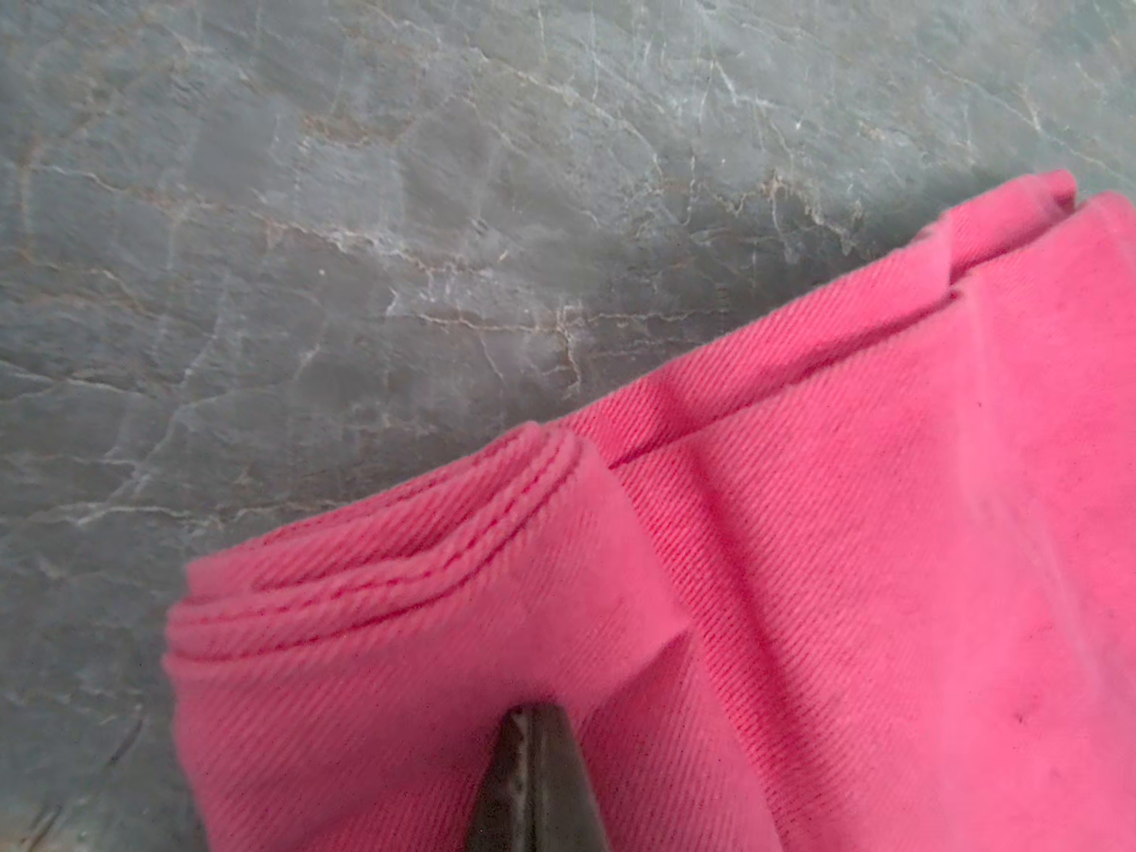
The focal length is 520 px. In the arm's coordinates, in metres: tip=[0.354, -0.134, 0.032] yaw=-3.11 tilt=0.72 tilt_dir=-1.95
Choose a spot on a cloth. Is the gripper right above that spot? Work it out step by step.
Cloth: pixel (908, 560)
Spot straight below the gripper: (501, 708)
Offset right in the picture ≈ 0.094 m
Offset up in the picture ≈ 0.029 m
Picture right, in the arm's axes = (cos(yaw), sin(yaw)) = (cos(-3.11), sin(-3.11)) = (-1.000, -0.032)
Picture up, in the arm's axes = (-sin(yaw), cos(yaw)) = (0.032, -1.000)
Move = offset right × picture right + offset up × picture up = 0.094 × (-1.000, -0.032) + 0.029 × (0.032, -1.000) = (-0.093, -0.032) m
New position = tip + move = (0.354, -0.134) + (-0.093, -0.032) = (0.261, -0.166) m
Length of the move = √((-0.093)² + (-0.032)²) = 0.098 m
Lined up (within 0.02 m)? 0.098 ≥ 0.02, so no
